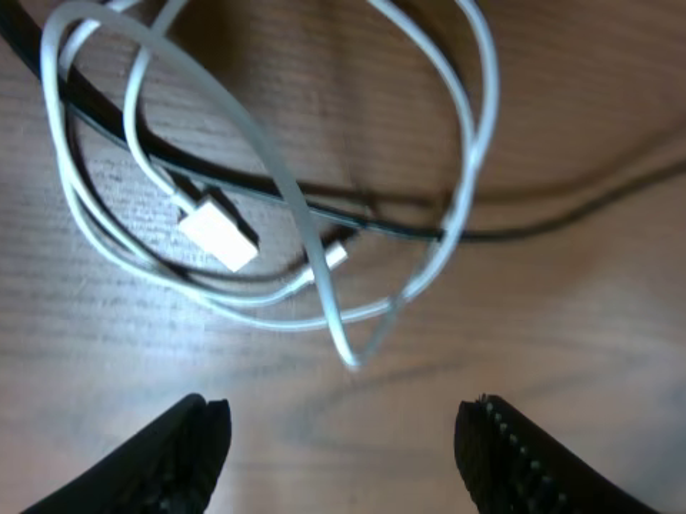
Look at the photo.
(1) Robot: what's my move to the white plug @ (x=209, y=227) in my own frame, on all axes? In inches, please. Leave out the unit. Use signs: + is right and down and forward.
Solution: (-2, -1, +3)
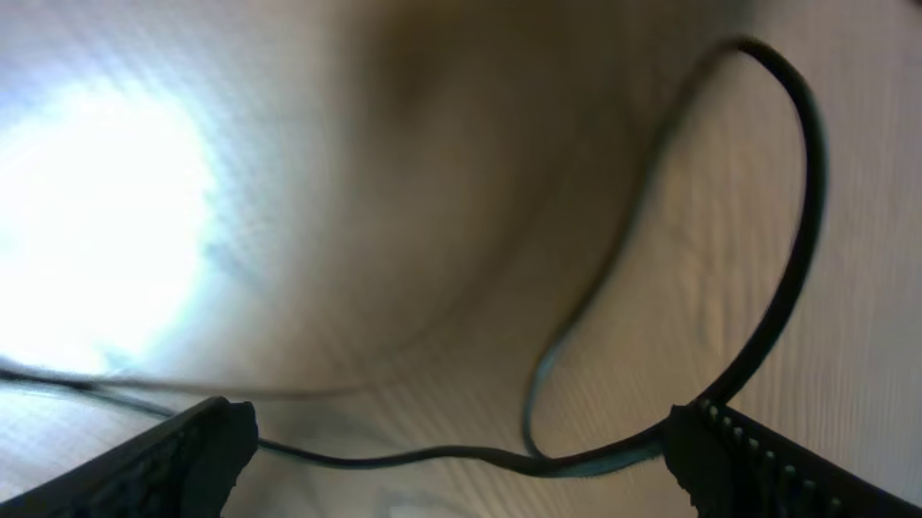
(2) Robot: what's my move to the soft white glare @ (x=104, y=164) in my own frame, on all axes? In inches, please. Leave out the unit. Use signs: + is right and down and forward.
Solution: (-5, -1, +3)
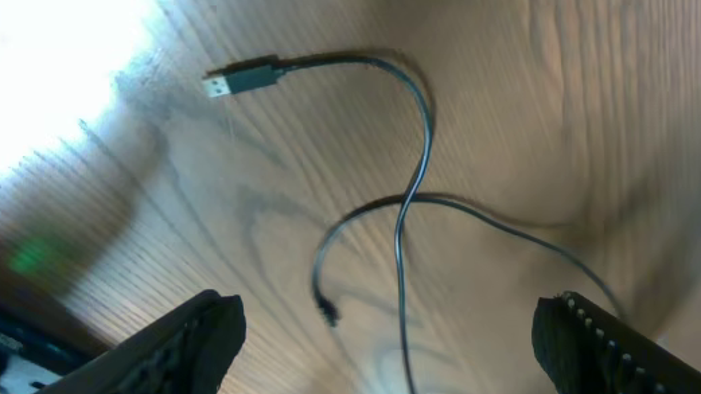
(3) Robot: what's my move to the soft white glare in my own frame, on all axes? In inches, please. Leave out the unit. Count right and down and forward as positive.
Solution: (-7, -1, +6)
